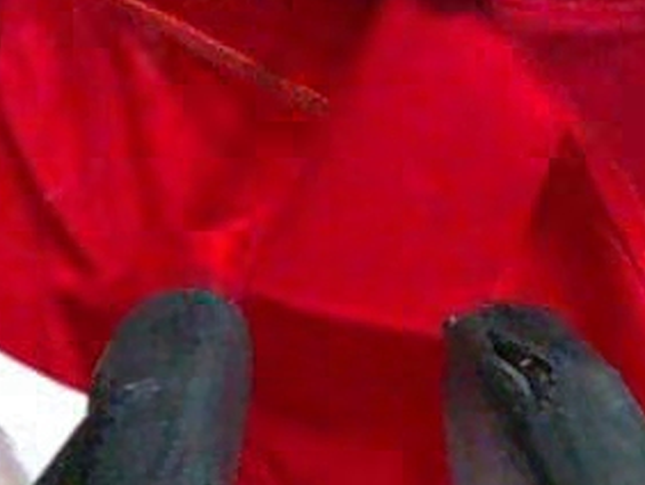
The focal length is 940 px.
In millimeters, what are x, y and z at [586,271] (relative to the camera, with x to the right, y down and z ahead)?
(77, 9, 276)

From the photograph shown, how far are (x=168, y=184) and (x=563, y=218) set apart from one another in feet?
0.485

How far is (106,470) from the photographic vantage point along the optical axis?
0.219 feet

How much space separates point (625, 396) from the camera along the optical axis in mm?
76

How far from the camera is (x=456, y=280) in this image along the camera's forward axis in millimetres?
276

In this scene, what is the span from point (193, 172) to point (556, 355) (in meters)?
0.272

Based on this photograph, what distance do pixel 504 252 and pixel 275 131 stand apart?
92 millimetres

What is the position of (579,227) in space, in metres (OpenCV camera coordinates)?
(0.073, -0.004, 0.272)

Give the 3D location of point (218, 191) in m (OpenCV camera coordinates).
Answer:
(-0.038, -0.018, 0.337)

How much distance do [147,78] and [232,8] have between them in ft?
0.153

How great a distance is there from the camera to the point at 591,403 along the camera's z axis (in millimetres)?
74

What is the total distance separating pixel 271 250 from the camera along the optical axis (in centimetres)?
29.9

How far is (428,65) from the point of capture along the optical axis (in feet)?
0.883

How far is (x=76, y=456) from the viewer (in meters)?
0.069

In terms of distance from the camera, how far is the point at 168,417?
0.072 metres

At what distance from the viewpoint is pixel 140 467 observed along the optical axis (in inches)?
2.63

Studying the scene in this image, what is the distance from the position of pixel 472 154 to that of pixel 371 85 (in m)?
0.036
